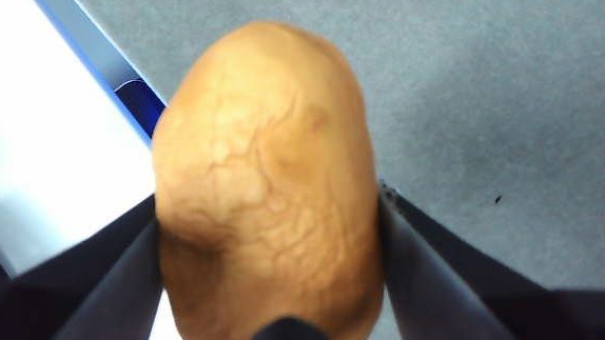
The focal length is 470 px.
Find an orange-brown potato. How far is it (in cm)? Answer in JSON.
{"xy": [264, 148], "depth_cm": 9.5}
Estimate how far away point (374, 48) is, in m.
0.334
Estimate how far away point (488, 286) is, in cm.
8.2
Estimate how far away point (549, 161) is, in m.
0.320
